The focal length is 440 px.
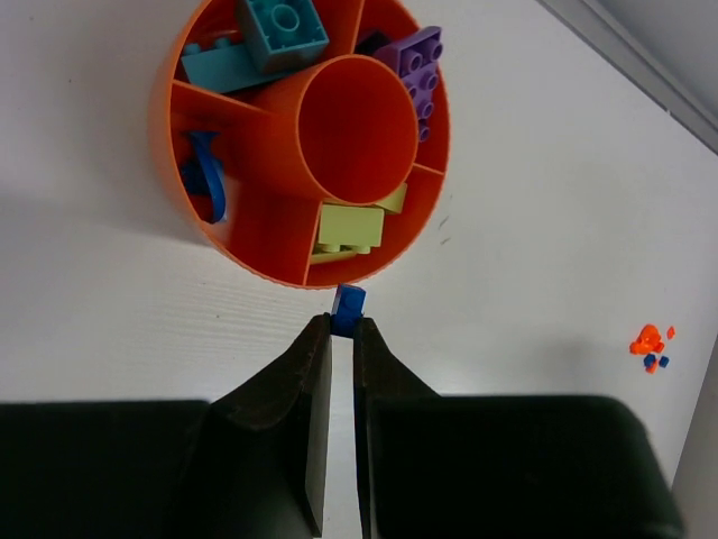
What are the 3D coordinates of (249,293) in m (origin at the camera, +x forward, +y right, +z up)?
(0.299, -0.077, -0.016)

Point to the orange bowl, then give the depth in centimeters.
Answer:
(166, 124), 16.6 centimeters

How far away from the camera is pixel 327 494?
372 millimetres

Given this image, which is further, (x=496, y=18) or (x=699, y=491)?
(x=699, y=491)

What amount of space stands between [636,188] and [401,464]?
2.088ft

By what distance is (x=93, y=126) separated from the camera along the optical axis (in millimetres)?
233

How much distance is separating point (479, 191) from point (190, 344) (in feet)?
0.903

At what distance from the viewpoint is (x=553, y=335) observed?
1.679ft

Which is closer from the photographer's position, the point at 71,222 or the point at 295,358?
the point at 295,358

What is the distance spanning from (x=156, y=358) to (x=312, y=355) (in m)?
0.210

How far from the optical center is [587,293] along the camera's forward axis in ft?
1.760

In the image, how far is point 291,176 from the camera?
19.7 cm

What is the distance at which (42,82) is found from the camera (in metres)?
0.218

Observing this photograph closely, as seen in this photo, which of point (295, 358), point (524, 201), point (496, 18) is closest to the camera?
point (295, 358)

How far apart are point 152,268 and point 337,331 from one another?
173 mm

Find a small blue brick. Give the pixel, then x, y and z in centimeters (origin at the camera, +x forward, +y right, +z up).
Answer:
(350, 303), at (13.9, -0.4, -1.1)

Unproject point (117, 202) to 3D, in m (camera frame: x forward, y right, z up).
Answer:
(0.246, -0.139, 0.038)

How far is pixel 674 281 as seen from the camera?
667 mm

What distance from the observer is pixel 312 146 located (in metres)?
0.269
